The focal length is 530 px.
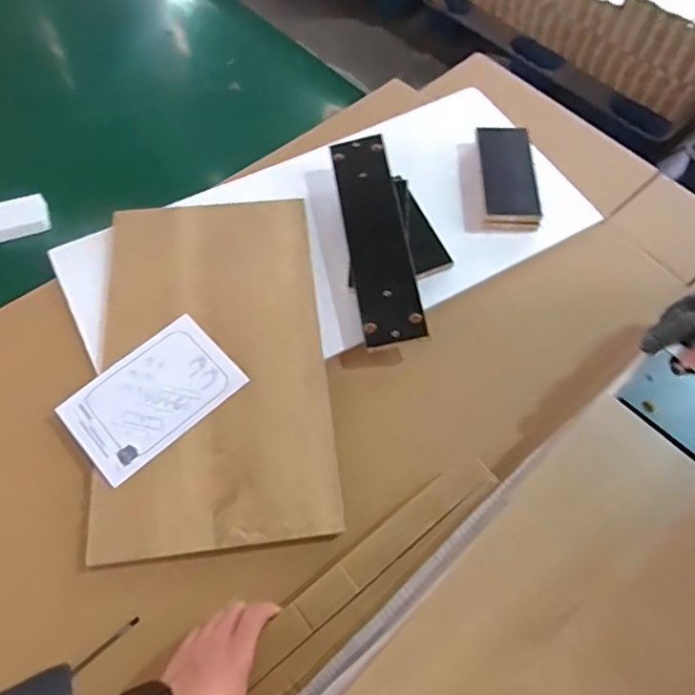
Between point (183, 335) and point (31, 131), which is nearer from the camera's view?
point (183, 335)

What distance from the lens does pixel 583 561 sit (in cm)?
51.0

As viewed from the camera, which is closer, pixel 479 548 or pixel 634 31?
pixel 479 548

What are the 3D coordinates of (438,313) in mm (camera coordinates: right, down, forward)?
(133, -49, 780)

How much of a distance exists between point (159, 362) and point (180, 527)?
22.1cm

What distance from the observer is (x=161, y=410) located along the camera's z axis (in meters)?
0.697

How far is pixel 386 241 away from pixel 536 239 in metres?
0.250

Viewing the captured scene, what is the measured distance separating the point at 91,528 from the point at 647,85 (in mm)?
2110

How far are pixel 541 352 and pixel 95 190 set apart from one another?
1.218m

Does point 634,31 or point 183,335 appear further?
point 634,31

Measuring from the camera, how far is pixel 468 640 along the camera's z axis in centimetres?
48.5

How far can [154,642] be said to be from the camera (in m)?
0.597

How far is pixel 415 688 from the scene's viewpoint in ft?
1.534

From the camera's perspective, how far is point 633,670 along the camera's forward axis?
0.465 meters

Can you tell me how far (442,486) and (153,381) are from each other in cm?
39.8

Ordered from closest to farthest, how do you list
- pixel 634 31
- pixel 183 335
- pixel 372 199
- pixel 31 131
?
pixel 183 335 < pixel 372 199 < pixel 31 131 < pixel 634 31

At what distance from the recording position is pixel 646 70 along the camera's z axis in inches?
71.63

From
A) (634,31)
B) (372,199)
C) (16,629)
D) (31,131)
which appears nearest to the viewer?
(16,629)

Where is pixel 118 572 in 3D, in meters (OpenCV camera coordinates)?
(-0.262, 0.258, 0.613)

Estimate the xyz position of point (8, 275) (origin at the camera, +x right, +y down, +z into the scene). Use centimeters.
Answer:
(-89.4, -19.0, 141.0)

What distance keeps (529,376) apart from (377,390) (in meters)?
0.213

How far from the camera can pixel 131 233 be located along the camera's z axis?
80.8 centimetres

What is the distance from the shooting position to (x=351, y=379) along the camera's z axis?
0.750 m
